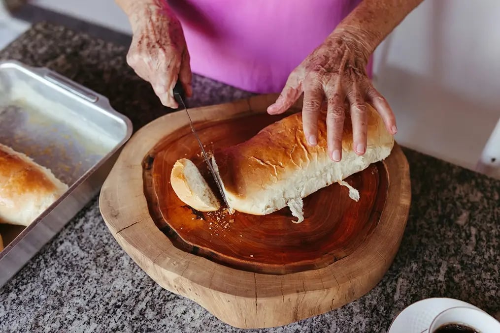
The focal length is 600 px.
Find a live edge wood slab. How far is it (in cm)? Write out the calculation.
Position in the image: (244, 242)
Opposite edges: (102, 192), (392, 257)
Apparent size = sqrt((392 - 102)^2 + (257 - 192)^2) = 297 px
Physical size ≈ 38.2 cm
Distance from the camera = focal length * physical size / apparent size = 600 * 38.2 / 297 = 77.2 cm
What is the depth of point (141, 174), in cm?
83.8
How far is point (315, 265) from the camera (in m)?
0.744
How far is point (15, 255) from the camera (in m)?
0.799
